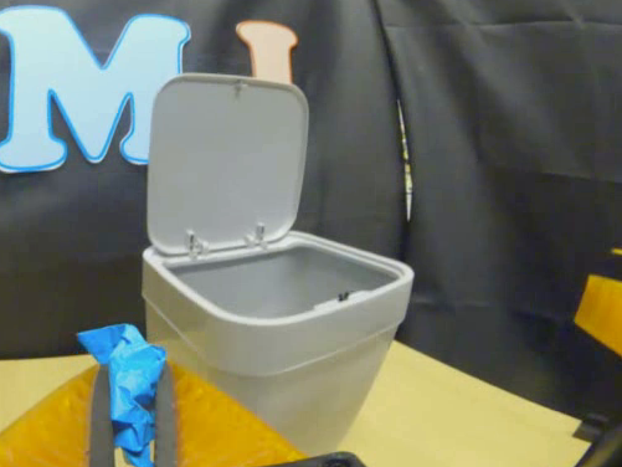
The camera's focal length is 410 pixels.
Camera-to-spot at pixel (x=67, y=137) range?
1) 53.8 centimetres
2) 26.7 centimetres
1)
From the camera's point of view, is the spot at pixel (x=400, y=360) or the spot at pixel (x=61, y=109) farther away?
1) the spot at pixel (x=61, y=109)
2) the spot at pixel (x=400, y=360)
2)
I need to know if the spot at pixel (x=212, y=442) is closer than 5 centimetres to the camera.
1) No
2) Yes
1)
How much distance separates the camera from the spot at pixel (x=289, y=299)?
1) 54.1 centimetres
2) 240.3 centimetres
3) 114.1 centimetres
1)
